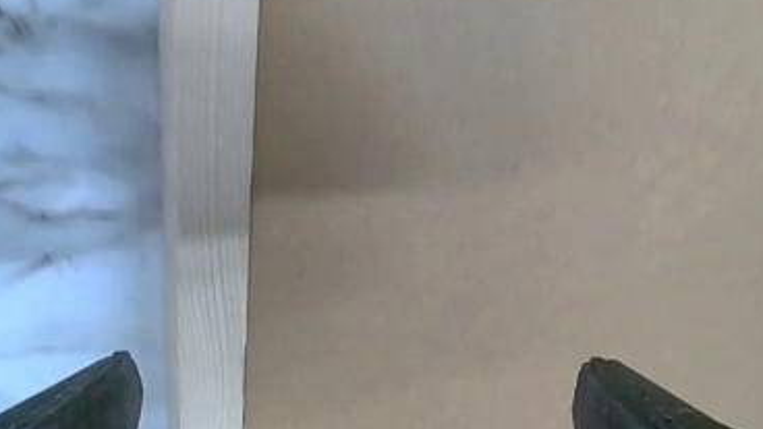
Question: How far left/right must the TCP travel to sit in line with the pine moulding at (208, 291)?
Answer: left: 1.3 in

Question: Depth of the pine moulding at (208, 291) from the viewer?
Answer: 6.8 in

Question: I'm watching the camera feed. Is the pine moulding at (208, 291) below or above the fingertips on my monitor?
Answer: above

